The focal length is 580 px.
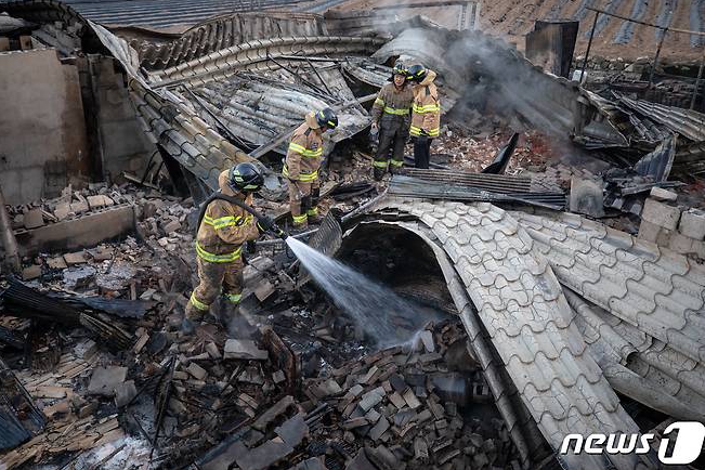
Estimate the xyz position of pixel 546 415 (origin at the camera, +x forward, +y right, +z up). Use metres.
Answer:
(4.03, 1.35, -1.26)

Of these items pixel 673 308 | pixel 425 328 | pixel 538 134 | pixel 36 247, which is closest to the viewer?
pixel 673 308

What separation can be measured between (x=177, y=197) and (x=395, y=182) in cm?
466

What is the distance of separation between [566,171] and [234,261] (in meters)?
6.30

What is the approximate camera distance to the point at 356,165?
10435 millimetres

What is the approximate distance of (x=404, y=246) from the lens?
6070 millimetres

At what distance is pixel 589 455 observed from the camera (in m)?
3.85

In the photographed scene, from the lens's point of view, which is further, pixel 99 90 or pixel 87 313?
pixel 99 90

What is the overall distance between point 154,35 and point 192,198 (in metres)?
4.19

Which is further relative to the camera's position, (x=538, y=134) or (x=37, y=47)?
(x=538, y=134)

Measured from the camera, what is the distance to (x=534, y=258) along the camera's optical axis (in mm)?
4640

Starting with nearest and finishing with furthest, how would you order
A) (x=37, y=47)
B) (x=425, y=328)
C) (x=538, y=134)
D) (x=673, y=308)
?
(x=673, y=308)
(x=425, y=328)
(x=37, y=47)
(x=538, y=134)

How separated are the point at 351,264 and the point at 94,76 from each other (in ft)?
17.9

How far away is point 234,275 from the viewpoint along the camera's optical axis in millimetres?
6201

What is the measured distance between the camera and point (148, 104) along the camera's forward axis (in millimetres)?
9007

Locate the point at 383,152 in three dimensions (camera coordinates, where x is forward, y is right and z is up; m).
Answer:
(9.71, 0.53, 1.39)

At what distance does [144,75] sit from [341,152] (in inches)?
143

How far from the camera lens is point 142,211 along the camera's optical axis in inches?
331

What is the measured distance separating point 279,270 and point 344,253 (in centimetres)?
117

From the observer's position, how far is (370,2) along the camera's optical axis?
22139mm

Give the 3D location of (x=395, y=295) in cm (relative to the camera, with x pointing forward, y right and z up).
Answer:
(645, 48, -67)

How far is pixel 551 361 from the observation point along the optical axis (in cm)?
418

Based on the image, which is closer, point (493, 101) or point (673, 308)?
point (673, 308)
